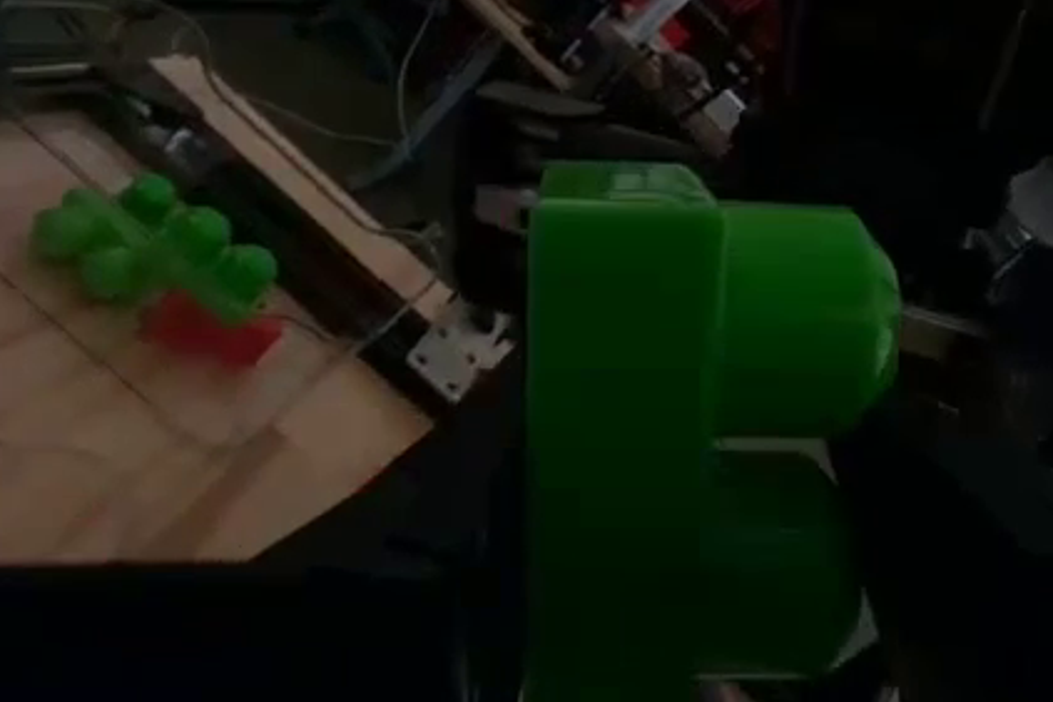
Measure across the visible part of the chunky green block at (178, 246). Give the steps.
Real size ≈ 12.4 cm
Edge pixels: (36, 221), (274, 263)
Size in pixels = √((274 − 36)² + (263 − 221)²) = 242 px
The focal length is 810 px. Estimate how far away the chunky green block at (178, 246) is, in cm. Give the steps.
Distance from the camera = focal length × real size / size in pixels = 810 × 12.4 / 242 = 41.5 cm
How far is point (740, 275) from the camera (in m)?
0.083
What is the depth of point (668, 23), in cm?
276.7
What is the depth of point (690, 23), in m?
3.028
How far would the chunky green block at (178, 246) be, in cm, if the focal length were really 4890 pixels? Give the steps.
Distance from the camera = focal length × real size / size in pixels = 4890 × 12.4 / 242 = 250.6 cm
